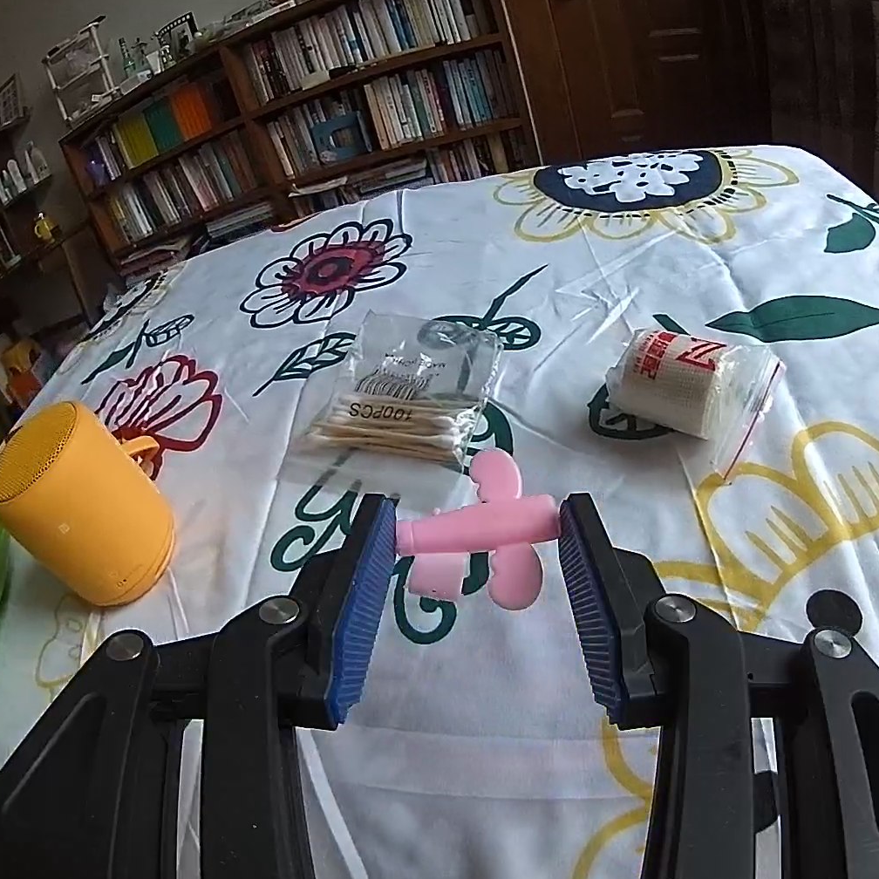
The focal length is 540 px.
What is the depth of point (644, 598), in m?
0.078
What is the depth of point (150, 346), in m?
0.404
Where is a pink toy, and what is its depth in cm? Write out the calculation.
Position in the image: (500, 523)
Endpoints: (426, 596), (543, 494)
Size in the image = √((543 - 426)² + (596 - 494)²) = 155 px
Real size ≈ 3.7 cm
Depth = focal length · real size / size in the image = 540 · 3.7 / 155 = 12.9 cm
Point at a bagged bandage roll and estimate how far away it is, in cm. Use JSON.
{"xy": [707, 389], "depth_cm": 18.1}
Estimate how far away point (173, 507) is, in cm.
24.3
